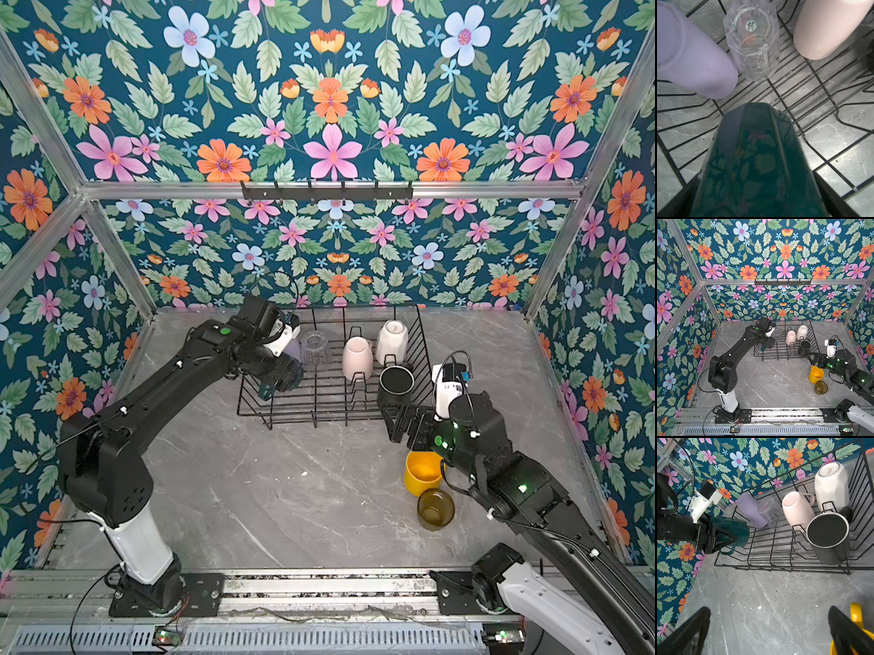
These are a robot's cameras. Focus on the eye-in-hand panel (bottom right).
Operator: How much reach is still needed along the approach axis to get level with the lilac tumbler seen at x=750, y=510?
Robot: 396 millimeters
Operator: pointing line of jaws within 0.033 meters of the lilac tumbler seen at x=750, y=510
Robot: no
